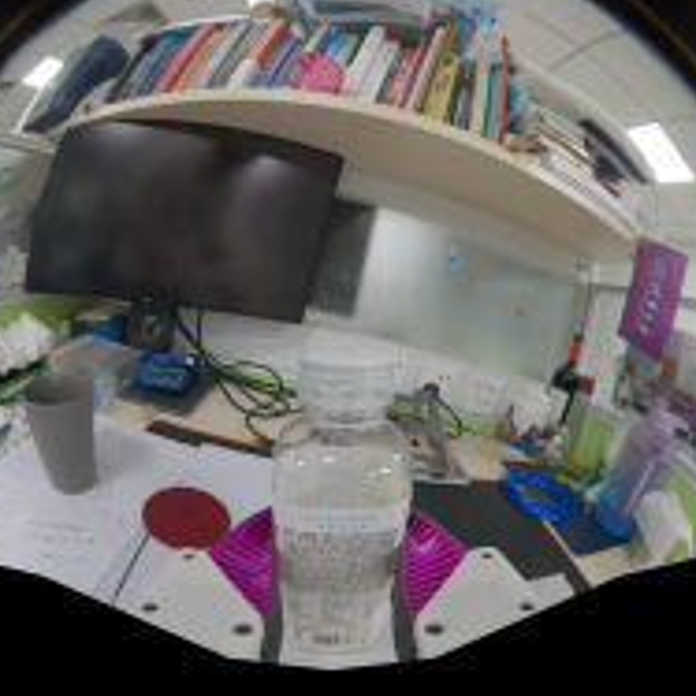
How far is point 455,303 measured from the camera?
66.8 centimetres

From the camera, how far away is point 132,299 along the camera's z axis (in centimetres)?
46.0

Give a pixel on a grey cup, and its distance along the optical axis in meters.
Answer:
(61, 429), 0.188 meters

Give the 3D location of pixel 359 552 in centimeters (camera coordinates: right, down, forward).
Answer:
(0.4, 6.9, 9.4)

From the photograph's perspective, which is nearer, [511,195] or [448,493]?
[448,493]

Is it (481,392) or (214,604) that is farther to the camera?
(481,392)

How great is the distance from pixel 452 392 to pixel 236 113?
666 mm

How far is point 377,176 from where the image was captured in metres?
0.60

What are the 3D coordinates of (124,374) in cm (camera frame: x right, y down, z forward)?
(-35.9, 3.5, 43.3)

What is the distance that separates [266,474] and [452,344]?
487mm

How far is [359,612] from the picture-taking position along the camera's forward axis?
101 mm

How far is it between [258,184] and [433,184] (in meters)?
0.32

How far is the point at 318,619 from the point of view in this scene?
10.0 centimetres

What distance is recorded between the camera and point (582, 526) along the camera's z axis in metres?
0.35

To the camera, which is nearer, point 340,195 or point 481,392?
point 340,195

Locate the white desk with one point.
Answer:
[27,519]

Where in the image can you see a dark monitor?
(184,214)

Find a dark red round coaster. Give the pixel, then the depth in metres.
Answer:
[187, 519], 0.246 metres

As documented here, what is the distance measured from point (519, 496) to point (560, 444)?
197 millimetres

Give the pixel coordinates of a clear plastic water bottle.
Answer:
(340,511)

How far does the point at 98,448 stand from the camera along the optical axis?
0.962 feet

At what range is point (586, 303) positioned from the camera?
637 millimetres
